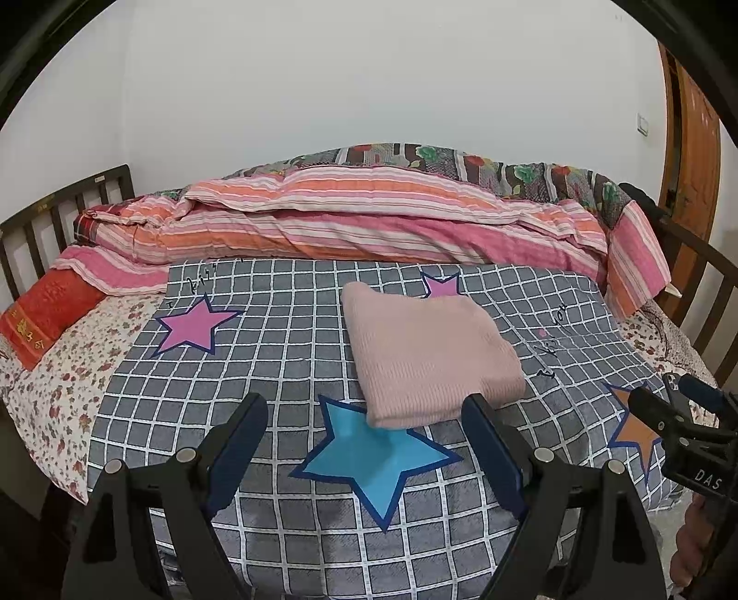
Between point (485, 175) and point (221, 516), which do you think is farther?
point (485, 175)

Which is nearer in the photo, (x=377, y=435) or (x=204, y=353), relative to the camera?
(x=377, y=435)

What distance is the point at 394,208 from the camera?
0.543 meters

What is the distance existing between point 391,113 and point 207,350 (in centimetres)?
72.3

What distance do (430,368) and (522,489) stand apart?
253mm

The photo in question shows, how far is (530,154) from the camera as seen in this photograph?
61.4cm

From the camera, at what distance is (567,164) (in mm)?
599

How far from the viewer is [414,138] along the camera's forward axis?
0.650 m

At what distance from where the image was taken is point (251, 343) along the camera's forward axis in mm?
413

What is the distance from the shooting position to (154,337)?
1.320 ft

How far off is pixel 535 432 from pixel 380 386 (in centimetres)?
20.1

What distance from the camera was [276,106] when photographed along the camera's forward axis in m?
0.640

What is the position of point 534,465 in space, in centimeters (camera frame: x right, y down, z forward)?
(5.1, 4.3, 6.6)

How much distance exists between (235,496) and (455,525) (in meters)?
0.225

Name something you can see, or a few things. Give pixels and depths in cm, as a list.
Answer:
- bed [279, 376]: 35.9 cm
- pink garment [429, 356]: 33.0 cm

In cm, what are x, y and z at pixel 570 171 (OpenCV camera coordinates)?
(56.5, -41.2, 54.7)

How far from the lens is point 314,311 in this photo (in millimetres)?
498

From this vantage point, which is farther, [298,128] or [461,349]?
[298,128]
